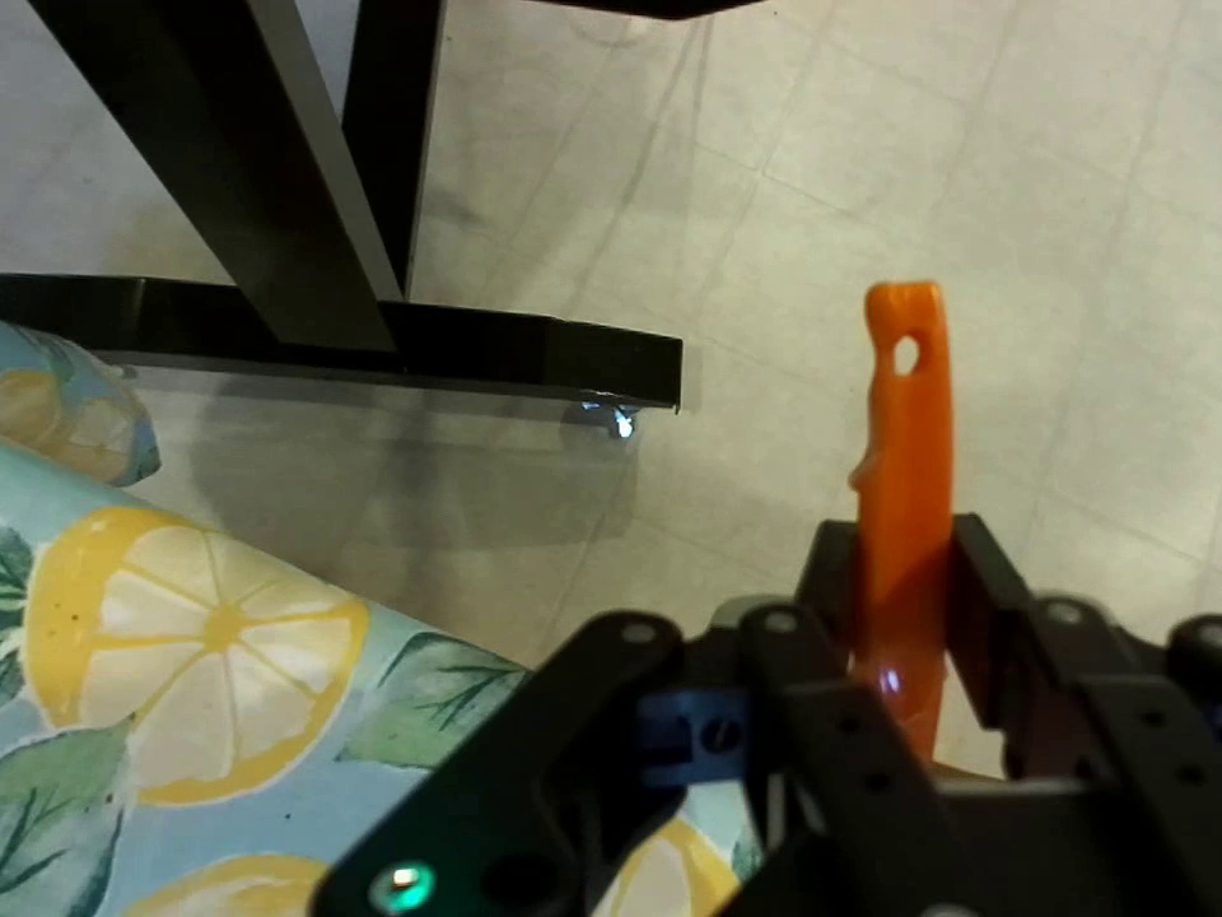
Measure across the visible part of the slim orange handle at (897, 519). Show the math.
Real size ≈ 1.6 cm
Endpoints: (859, 519), (952, 521)
Size in the image = √((952 - 859)² + (521 - 519)²) = 93 px
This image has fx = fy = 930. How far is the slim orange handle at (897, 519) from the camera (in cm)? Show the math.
Depth = focal length × real size / size in the image = 930 × 1.6 / 93 = 16.0 cm
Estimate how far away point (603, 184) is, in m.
1.13
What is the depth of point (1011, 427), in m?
1.13
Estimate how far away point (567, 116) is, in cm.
115.4
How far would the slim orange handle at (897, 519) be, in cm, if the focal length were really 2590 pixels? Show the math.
Depth = focal length × real size / size in the image = 2590 × 1.6 / 93 = 44.6 cm
